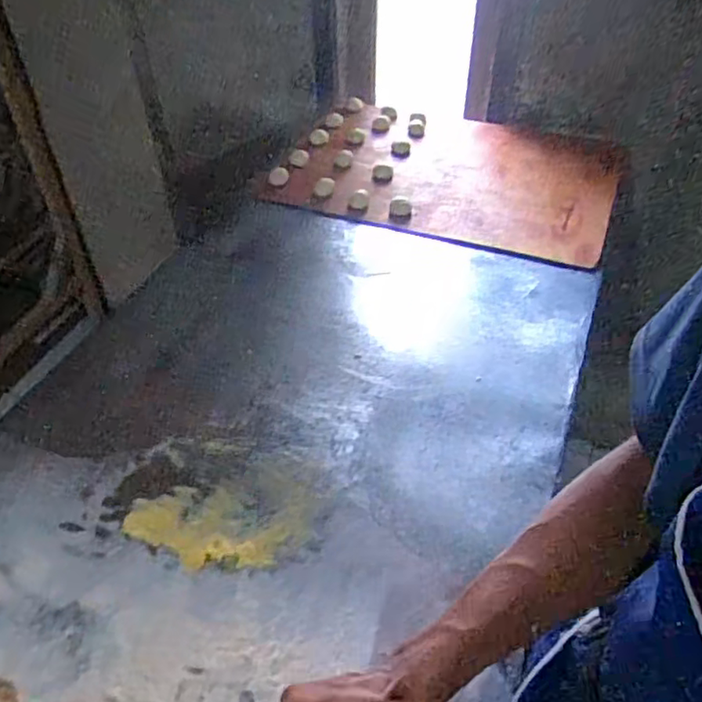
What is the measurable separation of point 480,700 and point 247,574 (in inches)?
9.20

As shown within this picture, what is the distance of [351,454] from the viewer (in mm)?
683

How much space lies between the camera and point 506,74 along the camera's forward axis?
4.016ft

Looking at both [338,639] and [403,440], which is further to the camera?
[403,440]

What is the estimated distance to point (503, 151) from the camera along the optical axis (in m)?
1.259

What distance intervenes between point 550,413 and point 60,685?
569mm

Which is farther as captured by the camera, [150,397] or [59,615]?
[150,397]

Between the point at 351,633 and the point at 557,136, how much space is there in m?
1.160

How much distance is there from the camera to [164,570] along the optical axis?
59.9cm

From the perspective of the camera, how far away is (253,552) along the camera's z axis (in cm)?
60.1

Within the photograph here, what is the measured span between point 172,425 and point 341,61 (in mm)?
743

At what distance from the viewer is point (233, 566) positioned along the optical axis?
596mm

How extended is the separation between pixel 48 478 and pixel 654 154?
0.986 metres

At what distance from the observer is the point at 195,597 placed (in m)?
0.581

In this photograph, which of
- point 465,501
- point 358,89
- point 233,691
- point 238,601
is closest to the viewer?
point 233,691

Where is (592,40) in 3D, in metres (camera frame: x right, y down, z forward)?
(0.504, -0.648, 1.290)

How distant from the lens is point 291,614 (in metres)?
0.566

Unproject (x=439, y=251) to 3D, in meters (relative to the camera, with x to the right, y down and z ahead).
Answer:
(0.142, -0.159, 0.985)

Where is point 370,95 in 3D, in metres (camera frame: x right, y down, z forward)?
(0.043, -0.547, 1.326)

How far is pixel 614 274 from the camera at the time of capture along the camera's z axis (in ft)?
3.032

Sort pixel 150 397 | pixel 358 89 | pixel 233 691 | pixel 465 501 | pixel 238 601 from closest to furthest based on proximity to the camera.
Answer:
pixel 233 691 < pixel 238 601 < pixel 465 501 < pixel 150 397 < pixel 358 89

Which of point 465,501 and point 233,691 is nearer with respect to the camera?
point 233,691

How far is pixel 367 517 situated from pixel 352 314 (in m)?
0.321
